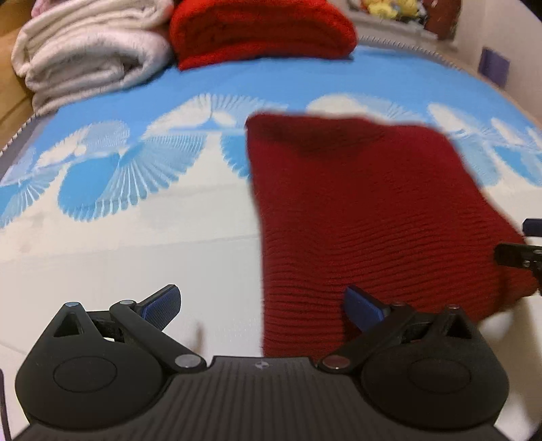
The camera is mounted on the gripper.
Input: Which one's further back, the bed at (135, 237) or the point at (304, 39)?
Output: point at (304, 39)
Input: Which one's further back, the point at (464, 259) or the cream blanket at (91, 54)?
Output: cream blanket at (91, 54)
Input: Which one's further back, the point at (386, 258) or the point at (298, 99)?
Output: point at (298, 99)
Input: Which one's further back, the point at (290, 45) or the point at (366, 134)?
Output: point at (290, 45)
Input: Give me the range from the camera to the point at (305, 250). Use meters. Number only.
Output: 0.179
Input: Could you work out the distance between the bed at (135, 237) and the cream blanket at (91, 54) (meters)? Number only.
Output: 0.671
